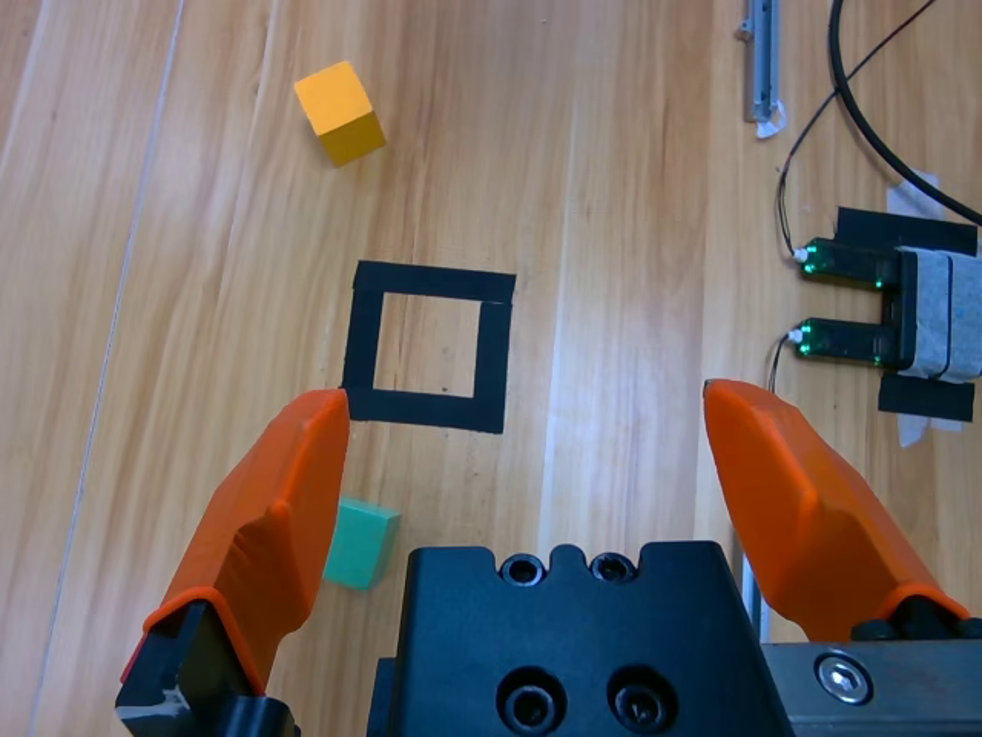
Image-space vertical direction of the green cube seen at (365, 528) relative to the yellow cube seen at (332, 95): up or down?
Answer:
down
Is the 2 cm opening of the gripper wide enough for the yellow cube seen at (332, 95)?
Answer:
no
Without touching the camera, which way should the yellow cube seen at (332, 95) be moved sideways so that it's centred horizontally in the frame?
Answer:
right
